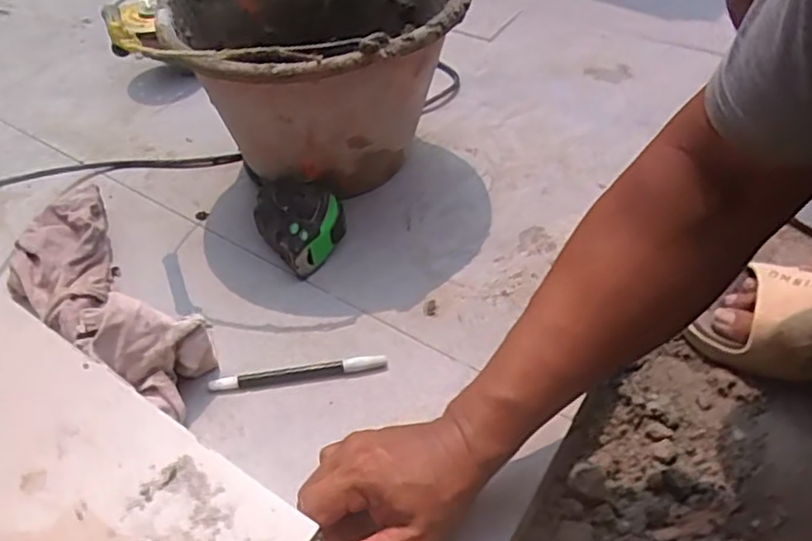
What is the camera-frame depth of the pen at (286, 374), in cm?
53.3
